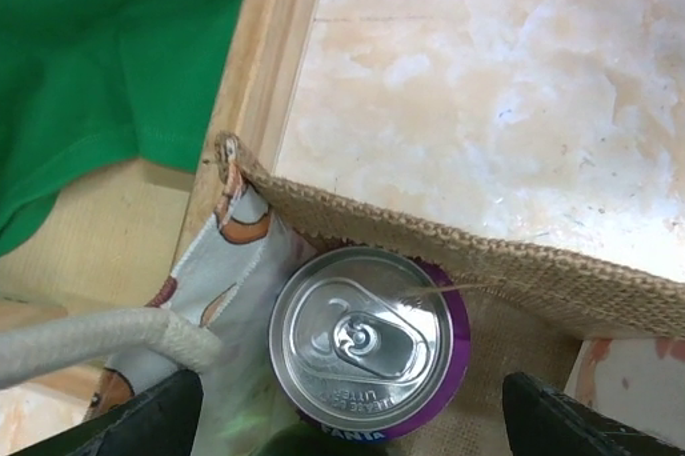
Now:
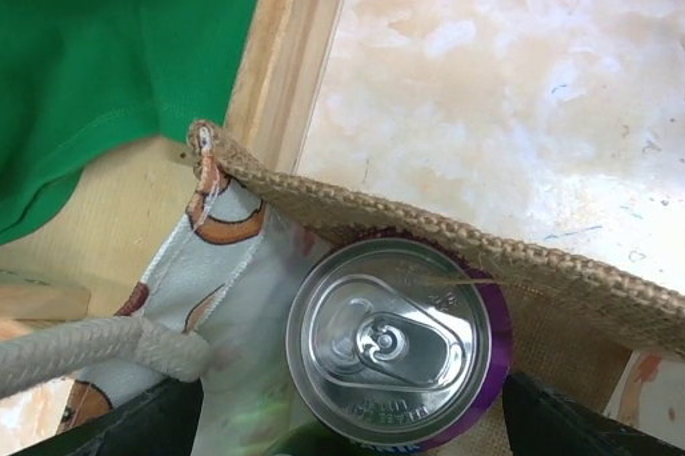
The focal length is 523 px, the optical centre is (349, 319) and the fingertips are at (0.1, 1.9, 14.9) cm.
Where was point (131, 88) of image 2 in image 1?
[108, 114]
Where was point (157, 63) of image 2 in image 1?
[138, 89]
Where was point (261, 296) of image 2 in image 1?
[257, 297]
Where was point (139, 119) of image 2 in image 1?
[117, 143]
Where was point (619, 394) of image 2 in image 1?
[575, 376]
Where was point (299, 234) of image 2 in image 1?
[294, 239]
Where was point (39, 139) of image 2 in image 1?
[16, 163]
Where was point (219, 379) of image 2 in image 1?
[217, 378]
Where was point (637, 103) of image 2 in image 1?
[573, 125]
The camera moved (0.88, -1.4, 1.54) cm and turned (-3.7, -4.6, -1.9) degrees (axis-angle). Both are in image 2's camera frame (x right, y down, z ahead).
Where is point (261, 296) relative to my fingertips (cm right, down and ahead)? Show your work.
In image 1: (257, 297)
Lens distortion: small
With the camera's turn undone = (257, 297) rotated by (3.7, 4.6, 1.9) degrees = (301, 261)
Shift in x = 301 - 261 = 40 px
Pixels from centre = 301 - 349 = -48 px
Depth = (focal length · move right - pixels from centre · move ahead) / shift = (523 · 0.88 - (-48) · 1.54) / 40 = (460.24 - (-73.92)) / 40 = 534.16 / 40 = 13.4 cm
Right of the camera = (x - centre x) · depth / focal length = (261 - 349) · 13.4 / 523 = -2.3 cm
Down from the camera = (y - centre y) · depth / focal length = (296 - 319) · 13.4 / 523 = -0.6 cm
Offset = (right, down, depth) - fingertips = (-2.3, -0.6, 13.4) - (0.1, 1.9, 14.9) = (-2.4, -2.5, -1.5) cm
Between the fingers? no
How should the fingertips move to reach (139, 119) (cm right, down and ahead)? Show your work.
In image 1: (117, 143)
Lens distortion: small
With the camera's turn undone = (117, 143) rotated by (3.7, 4.6, 1.9) degrees = (167, 104)
Shift in x = 167 - 139 = 28 px
Pixels from centre = 167 - 349 = -182 px
Depth = (focal length · move right - pixels from centre · move ahead) / shift = (523 · 0.88 - (-182) · 1.54) / 28 = (460.24 - (-280.28)) / 28 = 740.52 / 28 = 26.4 cm
Right of the camera = (x - centre x) · depth / focal length = (139 - 349) · 26.4 / 523 = -10.6 cm
Down from the camera = (y - centre y) · depth / focal length = (119 - 319) · 26.4 / 523 = -10.1 cm
Offset = (right, down, depth) - fingertips = (-10.6, -10.1, 26.4) - (0.1, 1.9, 14.9) = (-10.7, -12.0, 11.5) cm
Between the fingers? no
